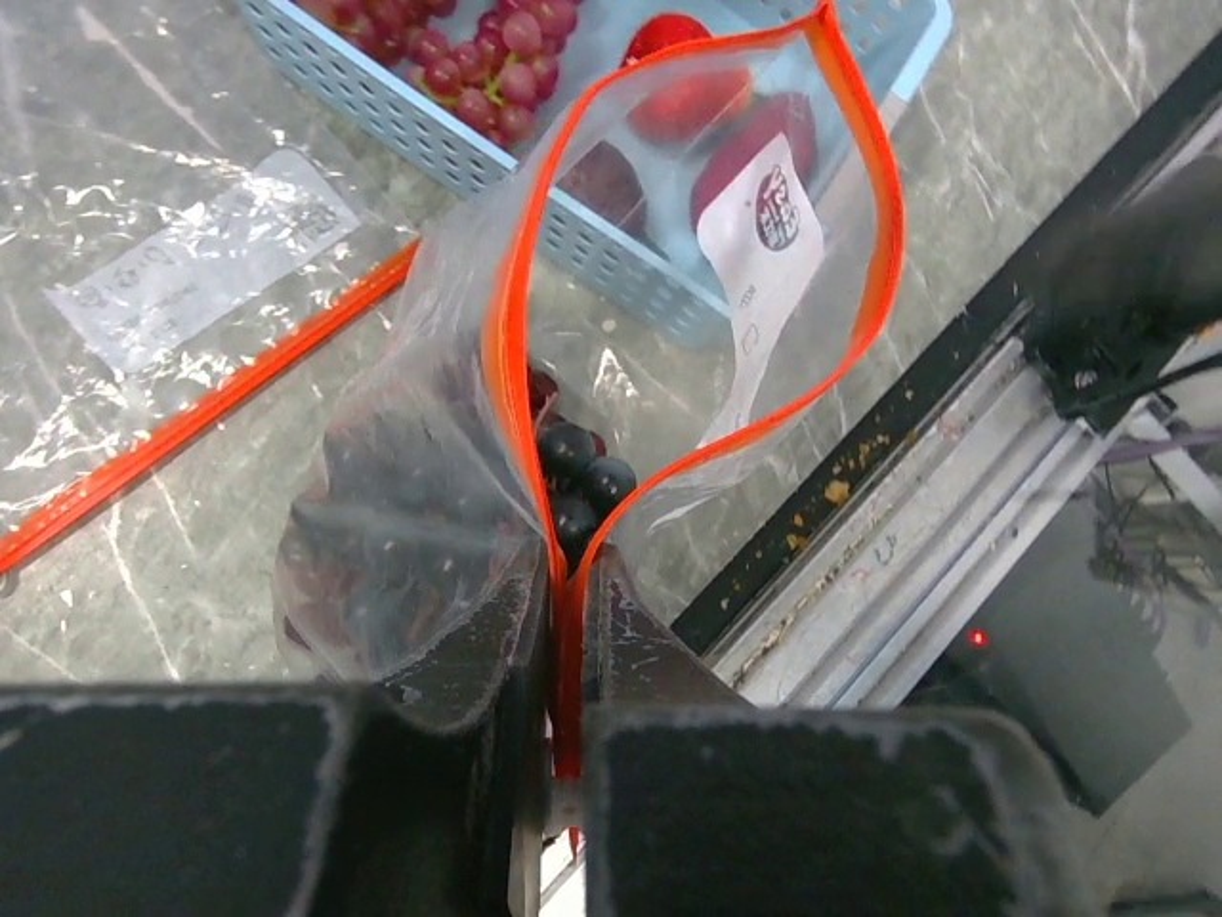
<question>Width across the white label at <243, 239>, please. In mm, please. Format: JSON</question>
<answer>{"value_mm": 55}</answer>
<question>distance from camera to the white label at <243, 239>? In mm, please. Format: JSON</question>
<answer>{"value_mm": 369}</answer>
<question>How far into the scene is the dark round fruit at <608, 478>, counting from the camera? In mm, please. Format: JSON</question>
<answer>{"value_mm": 237}</answer>
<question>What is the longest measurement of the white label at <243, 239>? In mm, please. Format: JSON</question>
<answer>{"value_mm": 138}</answer>
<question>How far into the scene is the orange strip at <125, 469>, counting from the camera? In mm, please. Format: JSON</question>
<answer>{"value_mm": 342}</answer>
